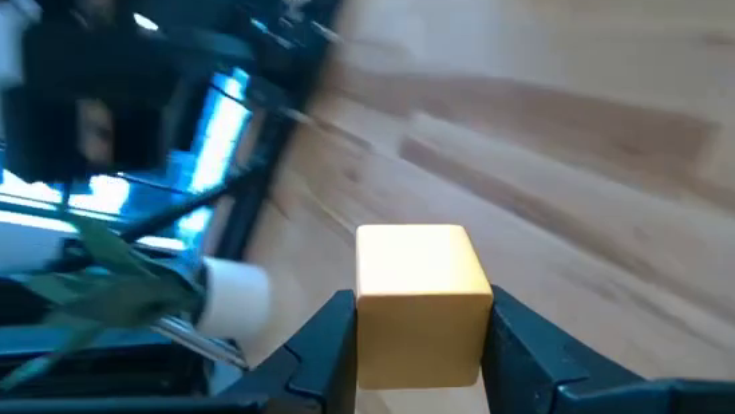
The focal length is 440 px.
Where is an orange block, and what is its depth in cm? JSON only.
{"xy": [422, 284], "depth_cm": 9.4}
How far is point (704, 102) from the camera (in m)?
0.224
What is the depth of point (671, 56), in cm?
24.1
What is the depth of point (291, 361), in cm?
6.9
